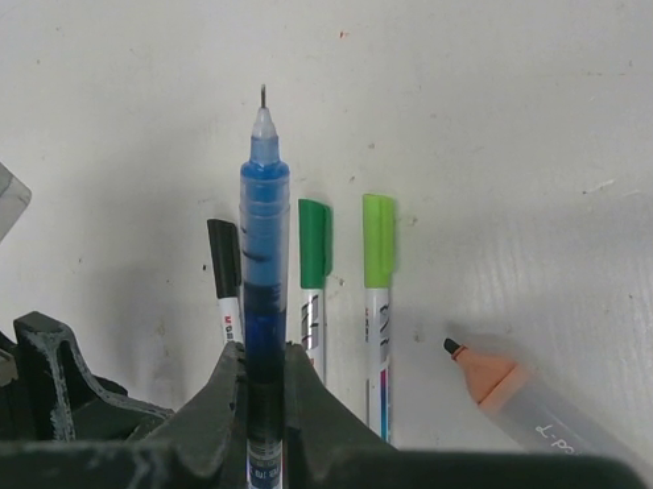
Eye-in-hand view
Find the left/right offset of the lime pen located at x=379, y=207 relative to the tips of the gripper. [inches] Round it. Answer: right 2 in
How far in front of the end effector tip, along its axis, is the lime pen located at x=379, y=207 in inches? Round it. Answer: 3 in
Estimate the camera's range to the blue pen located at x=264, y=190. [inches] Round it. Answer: 4 in
